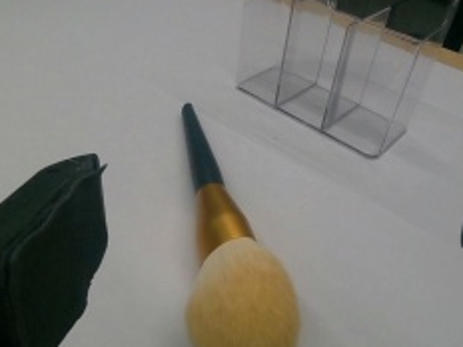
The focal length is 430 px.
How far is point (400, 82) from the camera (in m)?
0.254
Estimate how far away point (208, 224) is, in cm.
20.6
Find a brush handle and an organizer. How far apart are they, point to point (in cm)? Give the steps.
Brush handle: pixel (206, 172), depth ≈ 24.0 cm
Organizer: pixel (346, 22), depth ≈ 25.7 cm
Gap across the image ≈ 12.0 cm
Depth gap = 25.7 − 24.0 = 1.7 cm
Straight-line distance = √(gap across the image² + depth gap²) = √(12.0² + 1.7²) = 12.1 cm
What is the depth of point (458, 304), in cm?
20.7
